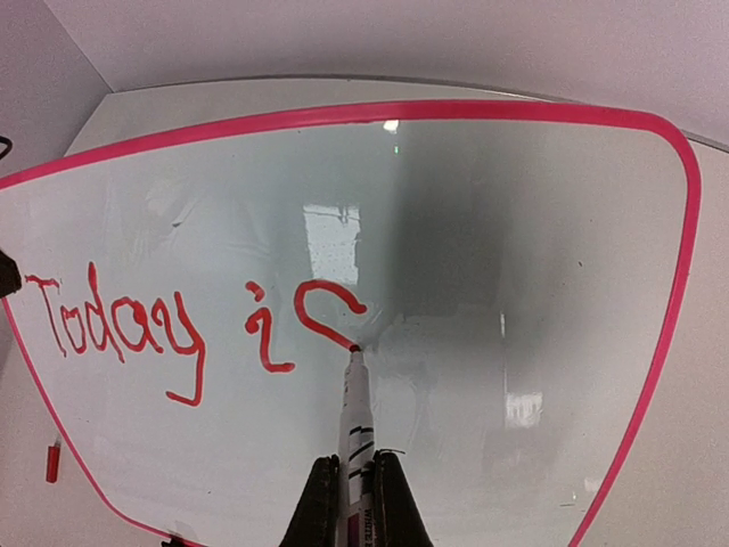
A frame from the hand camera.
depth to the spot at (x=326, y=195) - 123 millimetres
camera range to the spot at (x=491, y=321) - 130 millimetres
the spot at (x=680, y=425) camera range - 221 millimetres
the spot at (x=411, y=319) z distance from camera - 134 millimetres
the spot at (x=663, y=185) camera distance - 100 millimetres
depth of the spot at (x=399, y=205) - 120 millimetres
